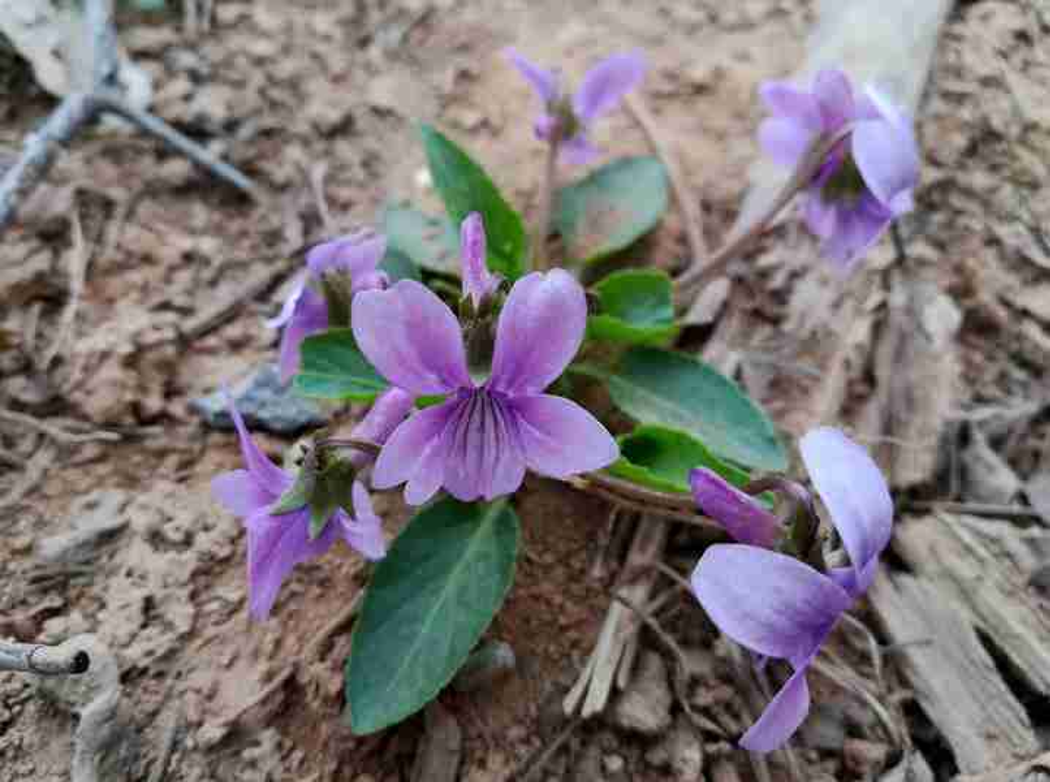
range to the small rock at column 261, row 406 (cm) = 11.3
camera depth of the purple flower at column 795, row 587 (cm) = 7.9
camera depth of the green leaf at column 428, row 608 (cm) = 9.8
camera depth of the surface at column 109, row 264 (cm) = 12.3
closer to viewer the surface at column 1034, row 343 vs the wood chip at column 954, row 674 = wood chip at column 954, row 674
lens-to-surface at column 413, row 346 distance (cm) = 8.2
